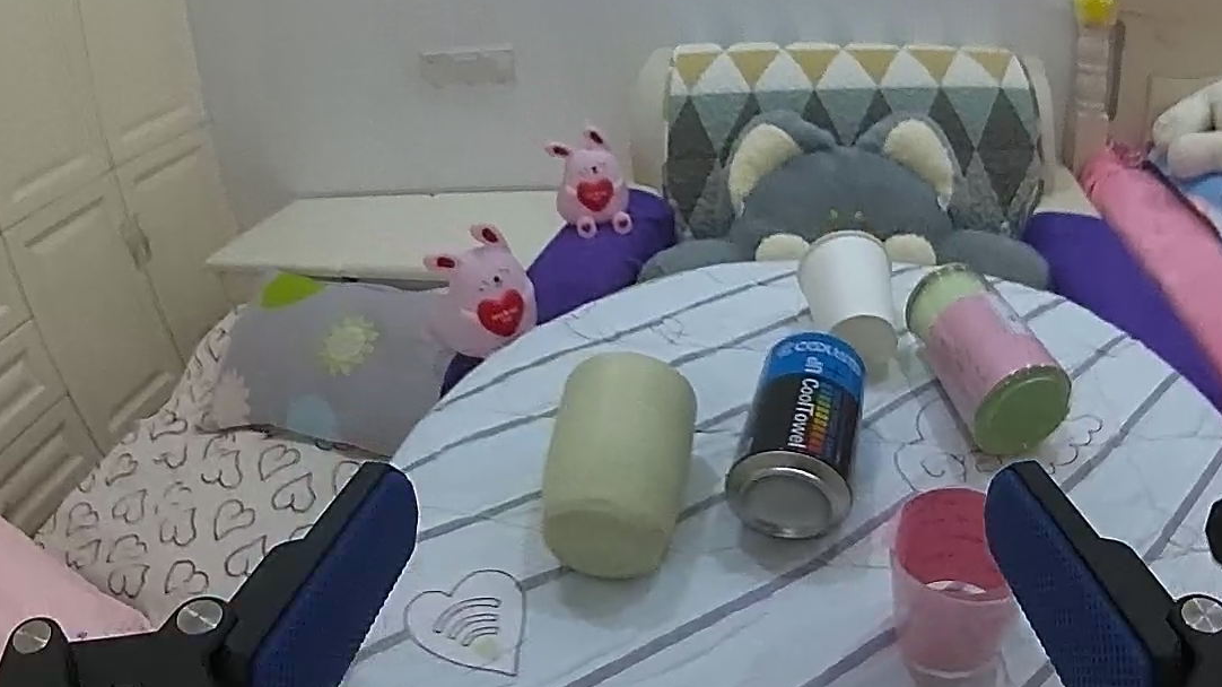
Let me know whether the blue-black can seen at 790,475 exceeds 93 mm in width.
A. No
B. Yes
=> A. No
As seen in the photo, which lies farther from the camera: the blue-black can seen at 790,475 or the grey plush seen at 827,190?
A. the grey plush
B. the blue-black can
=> A. the grey plush
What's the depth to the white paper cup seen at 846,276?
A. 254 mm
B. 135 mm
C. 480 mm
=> C. 480 mm
